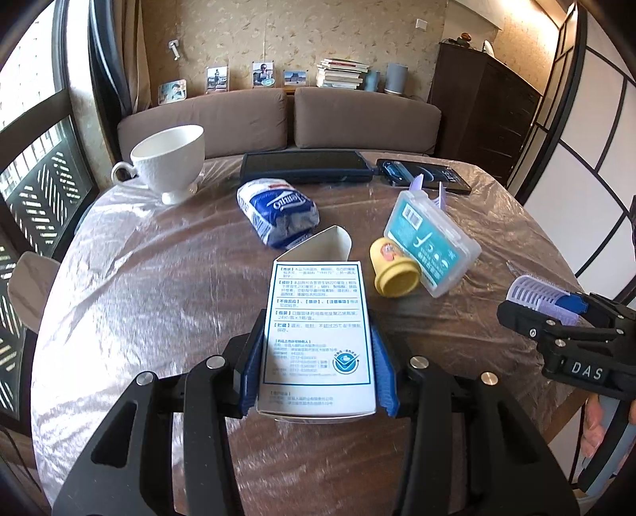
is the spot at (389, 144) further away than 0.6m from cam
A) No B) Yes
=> B) Yes
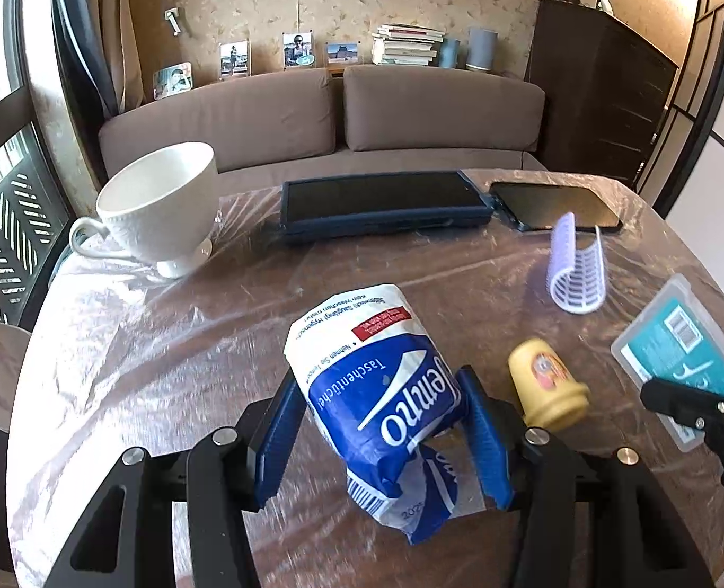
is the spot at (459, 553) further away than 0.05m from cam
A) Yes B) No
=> A) Yes
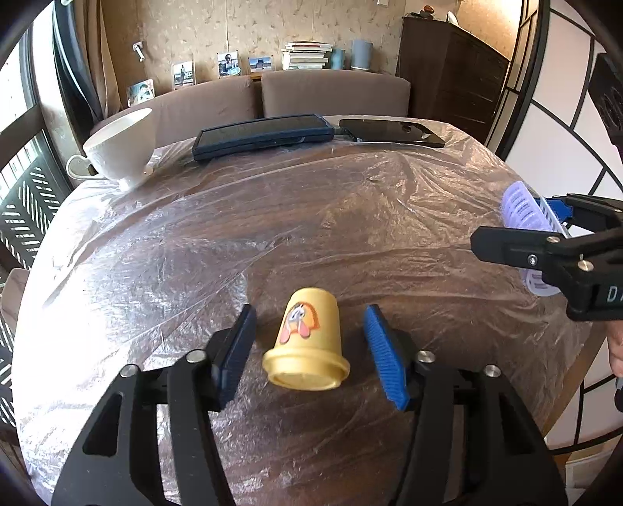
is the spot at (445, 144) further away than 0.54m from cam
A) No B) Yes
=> A) No
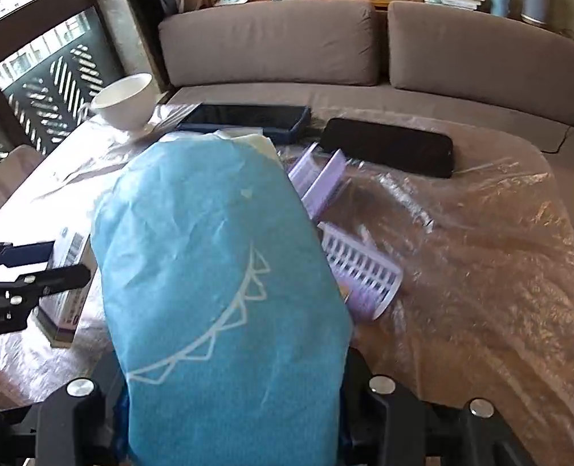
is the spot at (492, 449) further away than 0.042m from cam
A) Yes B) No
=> A) Yes
